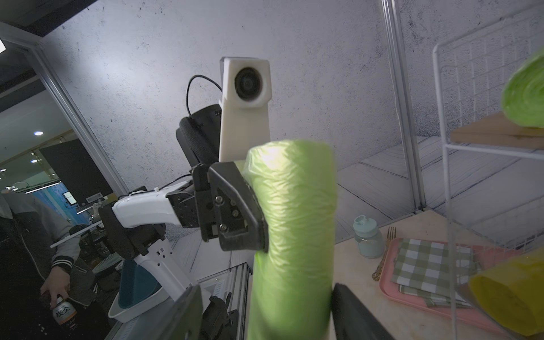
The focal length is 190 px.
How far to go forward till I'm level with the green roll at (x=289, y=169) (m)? roughly 0.011 m
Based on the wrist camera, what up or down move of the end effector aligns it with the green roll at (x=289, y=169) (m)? up by 0.056 m
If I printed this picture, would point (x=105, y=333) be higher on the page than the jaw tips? no
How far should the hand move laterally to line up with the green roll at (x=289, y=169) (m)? right by 0.008 m
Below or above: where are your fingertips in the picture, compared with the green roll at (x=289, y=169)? below
